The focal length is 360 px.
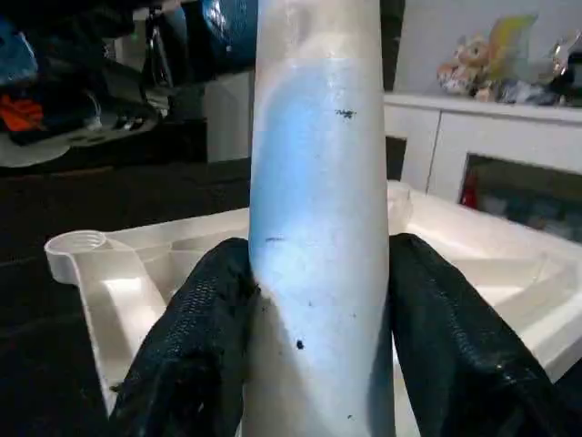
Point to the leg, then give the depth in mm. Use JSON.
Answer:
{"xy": [318, 228], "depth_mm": 84}

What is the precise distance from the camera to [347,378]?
3.08 inches

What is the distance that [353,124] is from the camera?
0.091 meters

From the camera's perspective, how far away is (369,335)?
0.269ft

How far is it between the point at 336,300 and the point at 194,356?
3.4 cm

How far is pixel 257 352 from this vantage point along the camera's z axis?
3.28 inches

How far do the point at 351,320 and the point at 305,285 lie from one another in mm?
13

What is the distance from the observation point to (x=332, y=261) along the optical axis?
82mm

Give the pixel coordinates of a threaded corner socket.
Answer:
(78,243)

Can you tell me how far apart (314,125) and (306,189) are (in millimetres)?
17

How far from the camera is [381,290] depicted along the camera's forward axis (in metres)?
0.086

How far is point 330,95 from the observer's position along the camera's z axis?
91 millimetres

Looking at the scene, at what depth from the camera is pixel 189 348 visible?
6.1cm

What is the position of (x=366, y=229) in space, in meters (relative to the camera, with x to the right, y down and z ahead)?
(0.020, 0.002, 0.087)

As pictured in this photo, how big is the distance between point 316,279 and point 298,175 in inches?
1.01

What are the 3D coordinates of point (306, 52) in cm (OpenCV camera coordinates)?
(0.5, -4.5, 9.4)
